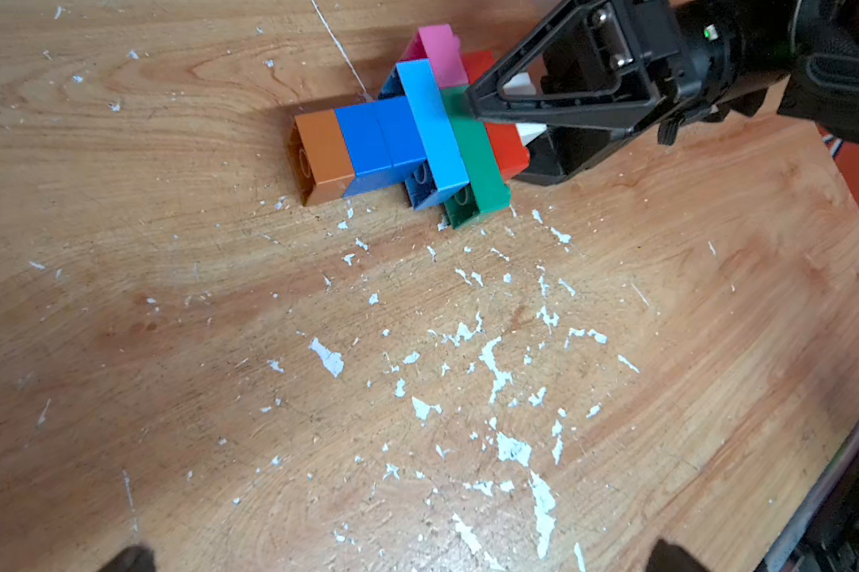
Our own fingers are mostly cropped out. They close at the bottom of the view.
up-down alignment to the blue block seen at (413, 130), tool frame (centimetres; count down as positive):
-4
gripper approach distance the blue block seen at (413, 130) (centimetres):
20
